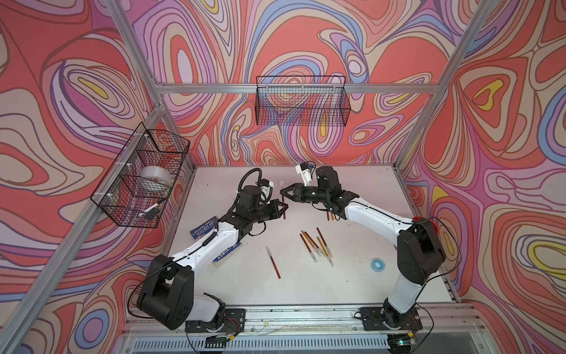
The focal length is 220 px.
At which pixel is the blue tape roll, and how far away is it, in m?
(376, 263), 0.870 m
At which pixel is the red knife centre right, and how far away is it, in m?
(329, 251), 0.906 m
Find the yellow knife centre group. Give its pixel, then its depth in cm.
(302, 231), 96.6 cm
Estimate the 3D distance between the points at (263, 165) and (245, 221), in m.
0.684
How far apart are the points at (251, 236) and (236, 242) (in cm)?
10.9
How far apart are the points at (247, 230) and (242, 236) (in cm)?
2.2
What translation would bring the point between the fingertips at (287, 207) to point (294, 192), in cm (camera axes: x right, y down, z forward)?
2.1, -5.9, -5.6
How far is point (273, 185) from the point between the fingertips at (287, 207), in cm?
10.8
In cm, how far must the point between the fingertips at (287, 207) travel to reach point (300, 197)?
11.1
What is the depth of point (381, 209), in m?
0.577
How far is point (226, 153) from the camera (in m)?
1.198
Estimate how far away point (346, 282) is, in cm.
83.6
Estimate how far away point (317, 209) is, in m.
0.748
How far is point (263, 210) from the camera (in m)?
0.718
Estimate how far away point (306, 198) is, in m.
0.753
